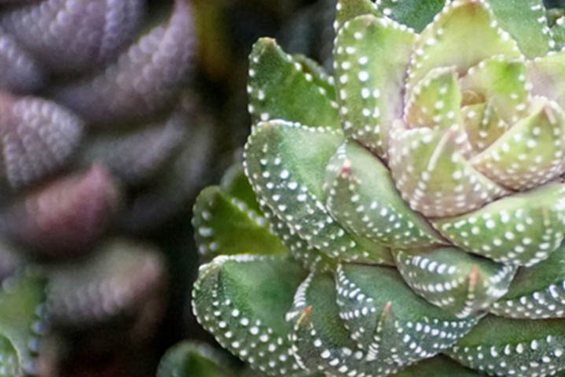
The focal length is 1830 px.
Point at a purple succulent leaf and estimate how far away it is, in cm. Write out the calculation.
Location: (138, 73)
Endpoints: (84, 117), (192, 30)
Size in pixels = √((192 - 84)² + (117 - 30)²) = 139 px
True size ≈ 1.6 cm
Depth = focal length · true size / size in pixels = 1830 · 1.6 / 139 = 21.1 cm
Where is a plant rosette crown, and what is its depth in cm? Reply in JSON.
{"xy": [442, 262], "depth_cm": 16.3}
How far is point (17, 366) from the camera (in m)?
0.20
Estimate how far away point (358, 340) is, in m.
0.17
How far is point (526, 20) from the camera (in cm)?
17.2
